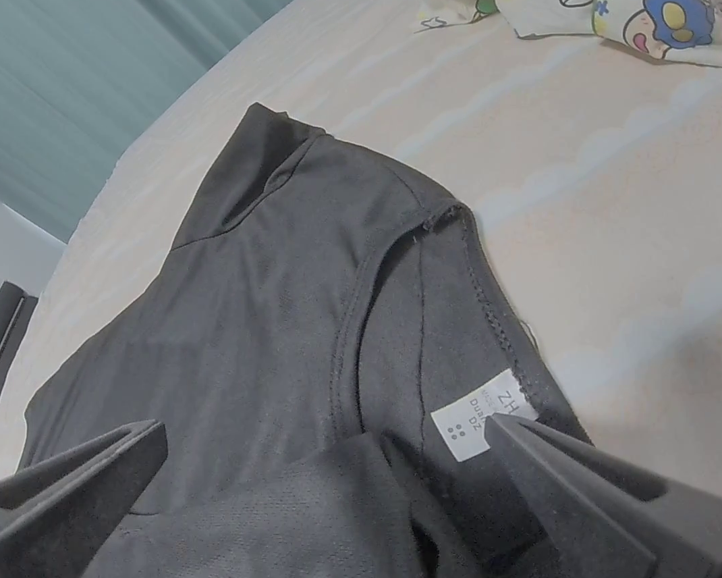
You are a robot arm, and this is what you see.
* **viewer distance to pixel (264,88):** 43.7 centimeters
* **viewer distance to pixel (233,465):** 15.7 centimeters
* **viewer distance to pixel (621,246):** 11.7 centimeters
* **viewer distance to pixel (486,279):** 13.5 centimeters
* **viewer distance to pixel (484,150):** 17.1 centimeters
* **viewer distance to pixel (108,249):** 49.6 centimeters
